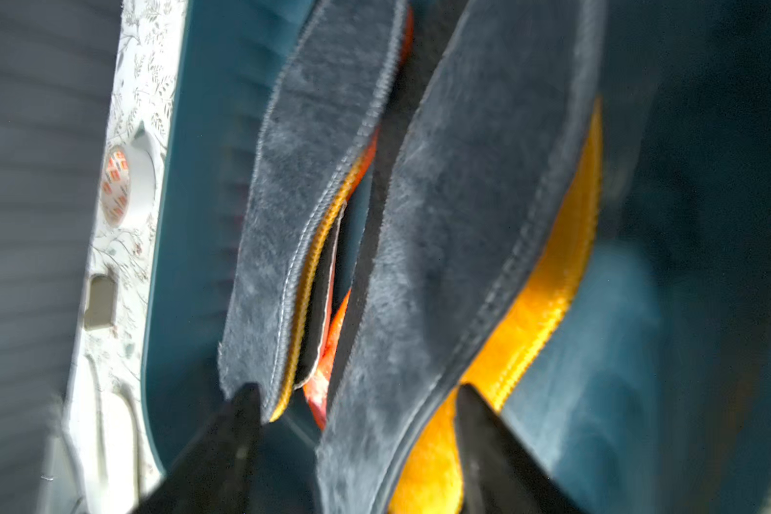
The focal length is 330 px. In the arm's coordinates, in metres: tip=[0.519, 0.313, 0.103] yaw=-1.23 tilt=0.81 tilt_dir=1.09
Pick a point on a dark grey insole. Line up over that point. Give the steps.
Dark grey insole: at (480, 181)
Where the gripper would land: (403, 376)
Error right in the image ≈ 0.027 m
Error up in the image ≈ 0.061 m
Image right, in the arm's axes = (cos(yaw), sin(yaw)) = (cos(-1.23), sin(-1.23)) = (0.334, -0.942)
Image up, in the arm's axes = (-sin(yaw), cos(yaw)) = (0.942, 0.334)
Move = error right × image right + error up × image up = 0.027 × (0.334, -0.942) + 0.061 × (0.942, 0.334) = (0.066, -0.005) m
Goal = tip + move = (0.519, 0.313) + (0.066, -0.005) = (0.585, 0.308) m
Length of the move = √(0.066² + (-0.005)²) = 0.066 m
Lined up to begin with (within 0.02 m)? 0.066 ≥ 0.02, so no
